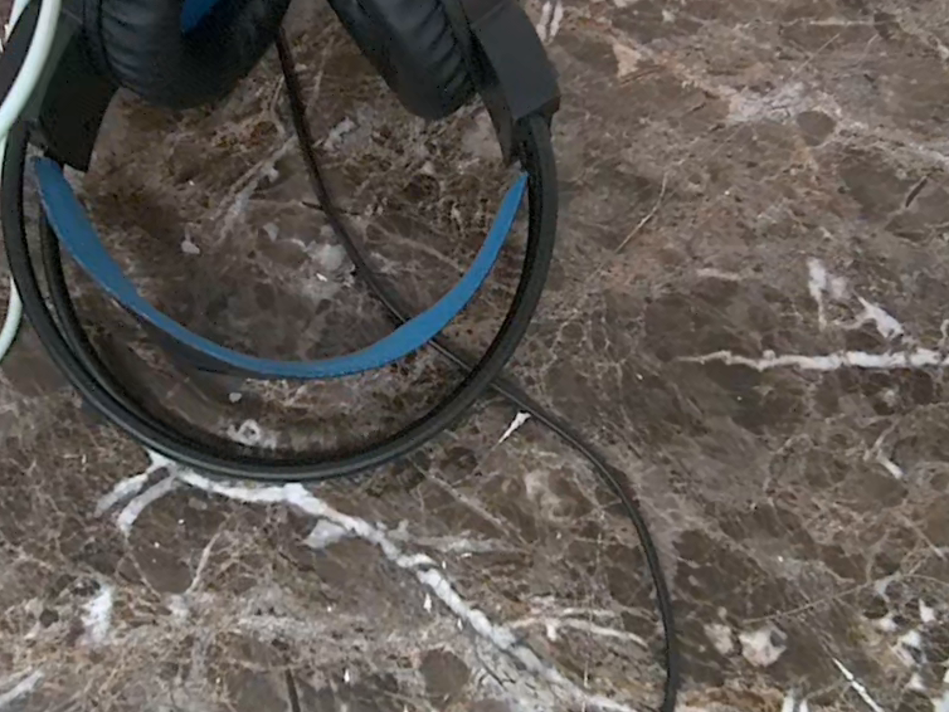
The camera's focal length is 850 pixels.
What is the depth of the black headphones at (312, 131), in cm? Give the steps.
Actual size ≈ 16.5 cm
Edges: (30, 115), (550, 146)
Size in the image = √((550 - 30)² + (146 - 115)²) = 521 px
Distance = focal length × actual size / size in the image = 850 × 16.5 / 521 = 26.9 cm
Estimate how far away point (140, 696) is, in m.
0.268
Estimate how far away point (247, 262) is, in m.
0.316
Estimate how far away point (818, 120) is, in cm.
36.3
